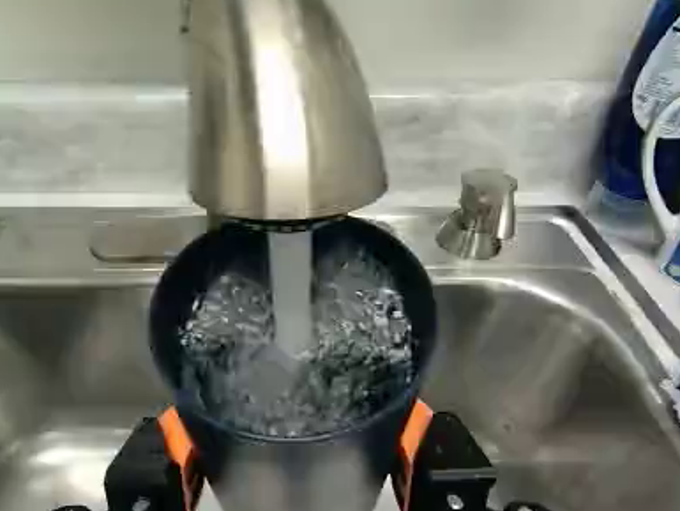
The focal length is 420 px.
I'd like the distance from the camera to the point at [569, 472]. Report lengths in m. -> About 0.322 m.
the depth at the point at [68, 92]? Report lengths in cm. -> About 36.9 cm.
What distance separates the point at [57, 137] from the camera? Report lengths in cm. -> About 37.7 cm.
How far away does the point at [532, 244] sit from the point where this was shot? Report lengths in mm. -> About 391 mm.
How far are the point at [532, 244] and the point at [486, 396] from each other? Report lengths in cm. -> About 14.1 cm.
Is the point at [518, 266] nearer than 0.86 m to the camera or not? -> Yes.
